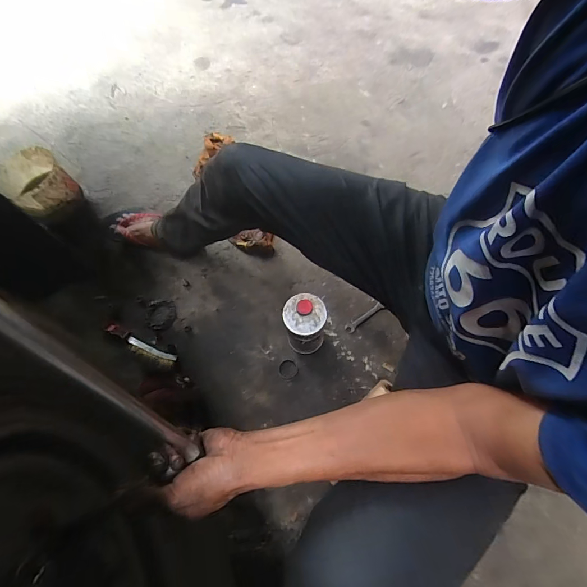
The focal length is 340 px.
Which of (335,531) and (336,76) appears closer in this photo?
(335,531)

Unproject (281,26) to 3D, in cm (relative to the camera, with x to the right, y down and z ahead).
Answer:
(-4.4, -97.0, 123.5)

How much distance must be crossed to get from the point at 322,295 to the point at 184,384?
1.278 ft

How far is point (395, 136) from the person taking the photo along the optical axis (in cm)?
105.0

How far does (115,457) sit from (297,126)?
0.995 metres

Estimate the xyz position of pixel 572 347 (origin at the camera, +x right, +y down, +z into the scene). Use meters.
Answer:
(0.174, 0.034, 0.213)

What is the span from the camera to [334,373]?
0.791 meters

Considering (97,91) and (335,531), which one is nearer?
(335,531)

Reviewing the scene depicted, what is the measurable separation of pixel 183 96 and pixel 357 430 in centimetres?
119.7

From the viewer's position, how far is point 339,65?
45.98 inches

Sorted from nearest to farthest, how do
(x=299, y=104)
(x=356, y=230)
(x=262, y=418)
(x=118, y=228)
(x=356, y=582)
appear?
(x=356, y=582), (x=356, y=230), (x=262, y=418), (x=118, y=228), (x=299, y=104)

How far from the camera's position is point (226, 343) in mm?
825

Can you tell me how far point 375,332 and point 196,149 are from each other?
771 mm

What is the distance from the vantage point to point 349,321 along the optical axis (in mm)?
833

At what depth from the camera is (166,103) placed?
1.129 meters

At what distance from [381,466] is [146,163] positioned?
1.056m

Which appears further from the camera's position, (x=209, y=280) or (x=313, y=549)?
(x=209, y=280)

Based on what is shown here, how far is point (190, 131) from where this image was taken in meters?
1.083

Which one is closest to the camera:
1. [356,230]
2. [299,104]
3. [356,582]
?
[356,582]

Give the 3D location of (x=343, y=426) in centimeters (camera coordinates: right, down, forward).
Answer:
(5.2, 13.9, 35.4)

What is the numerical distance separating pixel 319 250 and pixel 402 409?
286 mm

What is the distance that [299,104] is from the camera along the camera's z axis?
3.671 ft

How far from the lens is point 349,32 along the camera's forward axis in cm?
124.1
